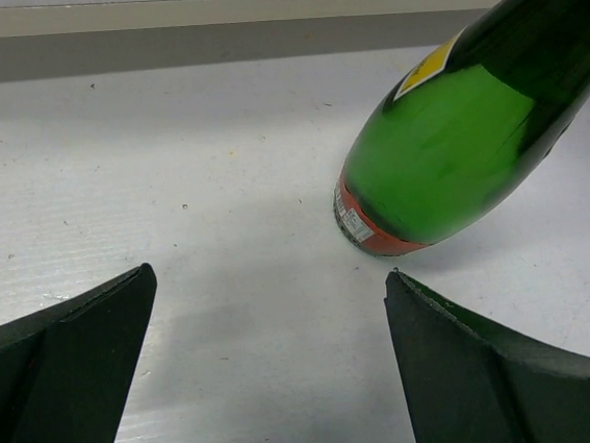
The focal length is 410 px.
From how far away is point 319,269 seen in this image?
0.742 ft

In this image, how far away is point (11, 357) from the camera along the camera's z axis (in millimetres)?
71

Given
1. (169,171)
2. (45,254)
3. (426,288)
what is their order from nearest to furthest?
(426,288)
(45,254)
(169,171)

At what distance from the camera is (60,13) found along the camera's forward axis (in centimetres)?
17.6

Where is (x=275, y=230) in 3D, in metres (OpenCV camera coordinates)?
(-0.011, 0.005, 0.229)

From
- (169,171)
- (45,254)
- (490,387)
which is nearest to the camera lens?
(490,387)

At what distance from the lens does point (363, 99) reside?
0.907ft

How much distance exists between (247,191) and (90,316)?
143 millimetres

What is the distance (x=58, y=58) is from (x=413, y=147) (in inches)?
8.50

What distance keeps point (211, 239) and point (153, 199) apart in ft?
0.127

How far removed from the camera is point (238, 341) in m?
0.203

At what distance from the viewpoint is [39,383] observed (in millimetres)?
79

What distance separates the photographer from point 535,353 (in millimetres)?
76

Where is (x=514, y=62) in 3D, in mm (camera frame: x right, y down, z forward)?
(66, -48, 125)

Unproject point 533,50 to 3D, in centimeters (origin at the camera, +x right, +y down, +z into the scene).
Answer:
(7.0, -5.0, 12.1)

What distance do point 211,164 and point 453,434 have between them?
18.6cm

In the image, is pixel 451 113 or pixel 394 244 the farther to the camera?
pixel 394 244

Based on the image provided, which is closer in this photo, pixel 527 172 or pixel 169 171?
pixel 527 172

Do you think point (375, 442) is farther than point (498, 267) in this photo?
No

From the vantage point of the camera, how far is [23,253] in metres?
0.196

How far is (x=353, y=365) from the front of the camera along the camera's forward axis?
0.211 meters

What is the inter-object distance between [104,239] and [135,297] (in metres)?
0.091

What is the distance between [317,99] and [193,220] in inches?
4.56
